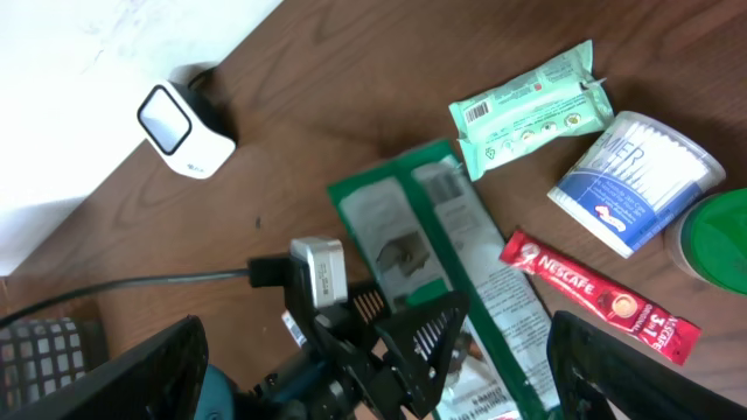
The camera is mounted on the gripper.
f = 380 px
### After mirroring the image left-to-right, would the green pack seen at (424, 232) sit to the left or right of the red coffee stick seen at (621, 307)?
Right

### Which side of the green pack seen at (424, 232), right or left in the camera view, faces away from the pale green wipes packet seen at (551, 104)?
Left

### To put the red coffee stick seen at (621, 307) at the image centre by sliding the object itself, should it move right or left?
Left

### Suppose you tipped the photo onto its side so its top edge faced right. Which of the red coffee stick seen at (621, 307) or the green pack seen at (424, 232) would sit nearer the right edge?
The green pack

